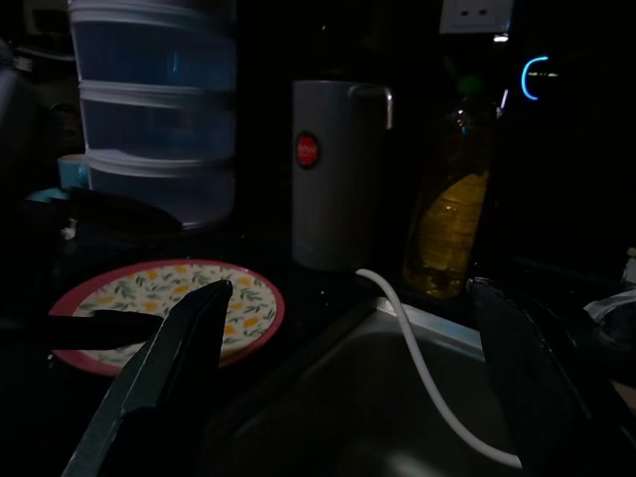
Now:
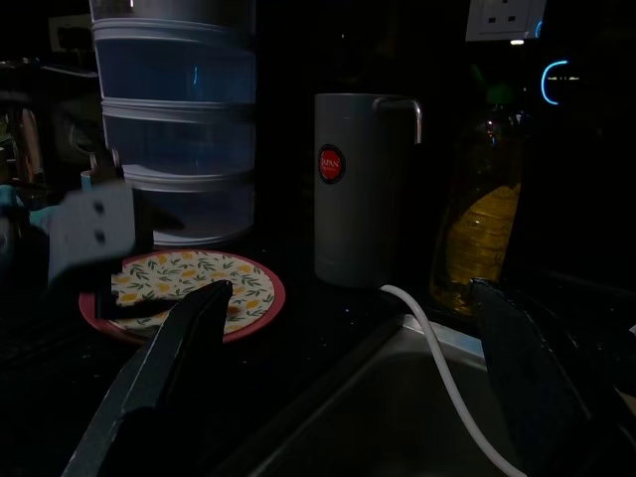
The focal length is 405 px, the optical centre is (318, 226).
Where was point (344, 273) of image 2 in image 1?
[320, 257]
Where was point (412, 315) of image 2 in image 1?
[386, 298]
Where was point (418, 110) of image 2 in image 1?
[389, 97]
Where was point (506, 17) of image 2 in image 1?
[477, 11]
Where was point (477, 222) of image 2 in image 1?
[448, 208]
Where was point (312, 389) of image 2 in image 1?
[286, 364]
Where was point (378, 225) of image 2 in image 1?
[353, 210]
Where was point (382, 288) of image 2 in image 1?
[357, 272]
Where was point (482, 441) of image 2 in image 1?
[448, 415]
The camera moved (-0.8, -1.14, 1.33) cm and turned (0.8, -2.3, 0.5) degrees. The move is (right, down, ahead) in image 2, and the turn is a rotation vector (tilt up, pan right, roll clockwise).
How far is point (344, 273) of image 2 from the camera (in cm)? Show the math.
Match in image 1: (320, 257)
Lens distortion: small
Without the rotation = (320, 257) rotated by (-0.8, 2.3, -0.5) degrees = (337, 263)
Parallax in y = 263 - 273 = -10 px
Pixels from centre = 263 - 226 = 37 px
Depth = (focal length × move down - pixels from centre × move ahead) / parallax = (405 × (-1.14) - 37 × 1.33) / (-10) = (-461.7 - 49.21) / (-10) = -510.91 / (-10) = 51.1 cm
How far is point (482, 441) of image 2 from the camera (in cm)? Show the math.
Match in image 1: (448, 415)
Lens distortion: small
Without the rotation = (448, 415) rotated by (-0.8, 2.3, -0.5) degrees = (469, 423)
Parallax in y = 423 - 441 = -18 px
Pixels from centre = 423 - 226 = 197 px
Depth = (focal length × move down - pixels from centre × move ahead) / parallax = (405 × (-1.14) - 197 × 1.33) / (-18) = (-461.7 - 262.01) / (-18) = -723.71 / (-18) = 40.2 cm
